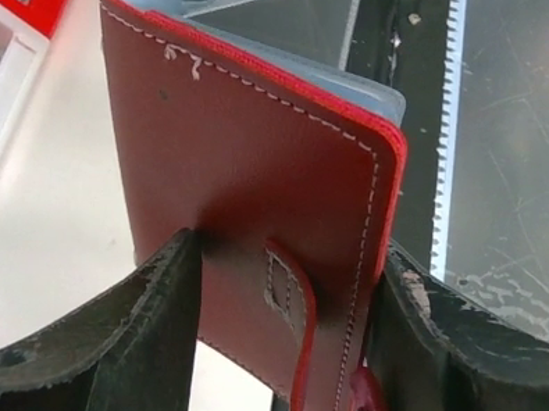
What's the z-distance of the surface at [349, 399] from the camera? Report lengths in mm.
I'd say 138 mm.
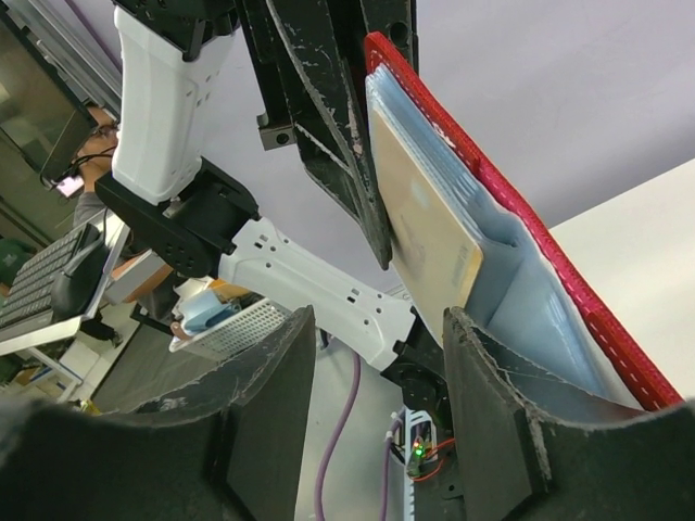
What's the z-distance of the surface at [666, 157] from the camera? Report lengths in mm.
I'd say 646 mm.
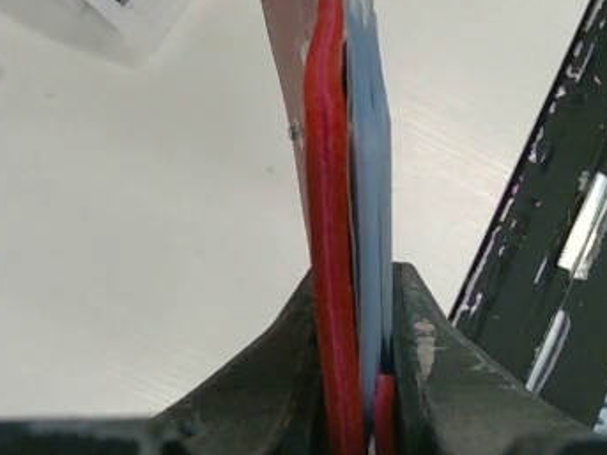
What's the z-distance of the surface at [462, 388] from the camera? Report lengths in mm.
I'd say 86 mm.
